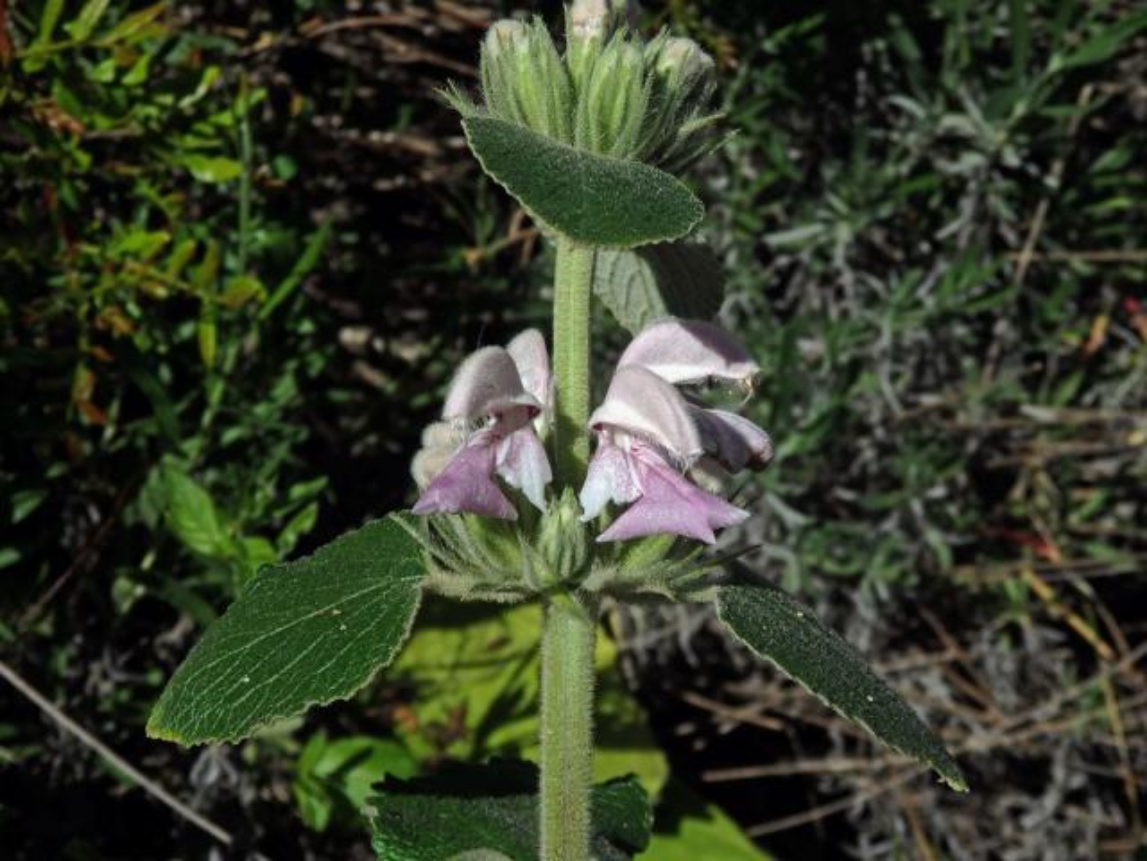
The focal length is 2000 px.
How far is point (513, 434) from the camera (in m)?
0.252
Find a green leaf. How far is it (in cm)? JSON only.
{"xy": [298, 637], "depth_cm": 25.1}
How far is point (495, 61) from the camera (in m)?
0.252
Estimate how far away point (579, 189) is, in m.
0.223
